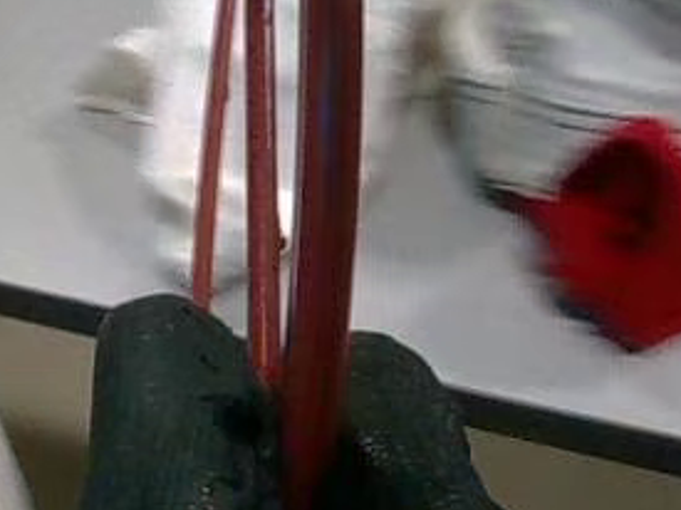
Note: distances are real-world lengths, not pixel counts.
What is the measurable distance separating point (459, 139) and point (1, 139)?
0.21 m

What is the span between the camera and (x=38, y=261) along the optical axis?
0.38 metres

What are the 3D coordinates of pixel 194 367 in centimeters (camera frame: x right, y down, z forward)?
(-1.1, 0.8, 7.4)

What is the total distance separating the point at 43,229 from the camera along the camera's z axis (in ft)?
1.29

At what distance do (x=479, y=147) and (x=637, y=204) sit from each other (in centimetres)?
7.7

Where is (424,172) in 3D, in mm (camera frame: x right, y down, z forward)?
(32, -33, 413)

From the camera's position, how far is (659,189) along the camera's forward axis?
0.33 metres

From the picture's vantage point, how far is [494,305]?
0.36 m

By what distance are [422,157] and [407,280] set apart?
80 mm

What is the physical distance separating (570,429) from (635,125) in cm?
9.6

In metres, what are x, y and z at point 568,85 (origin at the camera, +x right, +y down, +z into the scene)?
(0.082, -0.062, 0.386)

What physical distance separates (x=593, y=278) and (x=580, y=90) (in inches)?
3.18

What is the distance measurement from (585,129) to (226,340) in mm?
319

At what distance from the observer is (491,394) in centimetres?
32.9

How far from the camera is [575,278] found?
0.34 m

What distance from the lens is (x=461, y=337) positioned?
34.5cm

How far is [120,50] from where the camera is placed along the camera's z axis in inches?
17.79

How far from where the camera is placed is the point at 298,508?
7.2cm
